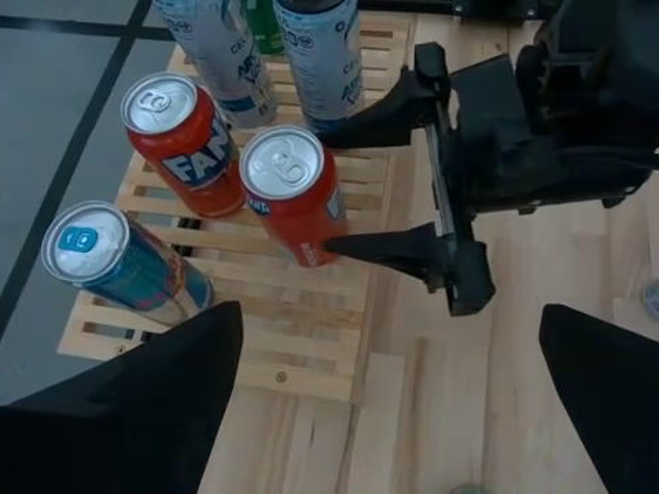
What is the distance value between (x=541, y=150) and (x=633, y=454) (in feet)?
0.587

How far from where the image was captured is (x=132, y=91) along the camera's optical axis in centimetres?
32.0

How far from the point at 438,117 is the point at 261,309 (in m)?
0.207

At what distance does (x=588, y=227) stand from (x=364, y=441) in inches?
14.77

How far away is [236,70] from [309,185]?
0.162 meters

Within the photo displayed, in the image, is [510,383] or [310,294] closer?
[310,294]

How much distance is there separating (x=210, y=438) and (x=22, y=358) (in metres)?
1.757

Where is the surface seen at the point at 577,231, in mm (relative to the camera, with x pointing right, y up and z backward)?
(310, 20, -533)

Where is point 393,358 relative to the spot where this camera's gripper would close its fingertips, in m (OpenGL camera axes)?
(0.056, -0.109, -0.399)

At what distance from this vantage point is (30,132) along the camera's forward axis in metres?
1.891

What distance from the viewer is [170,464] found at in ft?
0.244

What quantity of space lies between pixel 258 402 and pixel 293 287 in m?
0.201

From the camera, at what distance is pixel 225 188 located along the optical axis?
37.5 cm

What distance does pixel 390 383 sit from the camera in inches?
19.59

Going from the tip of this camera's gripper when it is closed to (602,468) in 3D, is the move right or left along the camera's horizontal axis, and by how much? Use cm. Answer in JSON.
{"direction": "right", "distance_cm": 3.5}

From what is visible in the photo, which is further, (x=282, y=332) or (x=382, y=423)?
(x=382, y=423)

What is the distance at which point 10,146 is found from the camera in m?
1.874

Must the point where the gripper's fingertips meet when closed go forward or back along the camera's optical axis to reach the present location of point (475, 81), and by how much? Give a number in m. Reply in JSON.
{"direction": "forward", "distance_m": 0.116}

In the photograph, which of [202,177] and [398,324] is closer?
[202,177]

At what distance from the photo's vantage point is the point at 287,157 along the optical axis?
0.284 metres

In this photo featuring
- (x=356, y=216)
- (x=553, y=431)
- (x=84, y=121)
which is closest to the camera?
(x=356, y=216)

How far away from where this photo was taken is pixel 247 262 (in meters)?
0.396

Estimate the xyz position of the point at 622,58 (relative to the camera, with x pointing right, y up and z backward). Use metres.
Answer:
(0.133, 0.086, -0.192)

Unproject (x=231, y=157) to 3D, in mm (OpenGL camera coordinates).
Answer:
(-78, 72, -362)

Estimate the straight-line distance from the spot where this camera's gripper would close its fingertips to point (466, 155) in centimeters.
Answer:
18.2

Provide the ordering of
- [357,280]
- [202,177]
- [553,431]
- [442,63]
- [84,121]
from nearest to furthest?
[442,63], [202,177], [357,280], [553,431], [84,121]

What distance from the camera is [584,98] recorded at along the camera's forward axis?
0.233 meters
